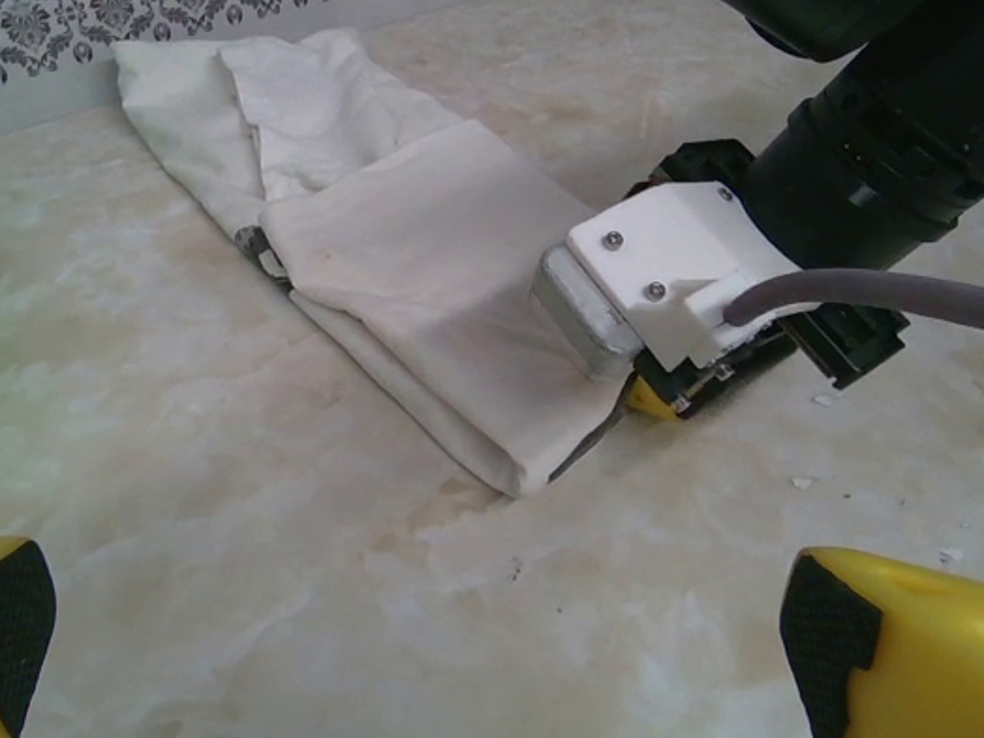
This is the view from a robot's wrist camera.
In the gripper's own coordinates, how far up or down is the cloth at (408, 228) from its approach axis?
Down: 7.1 centimeters.
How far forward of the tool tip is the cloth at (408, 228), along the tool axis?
Approx. 33.1 centimeters.
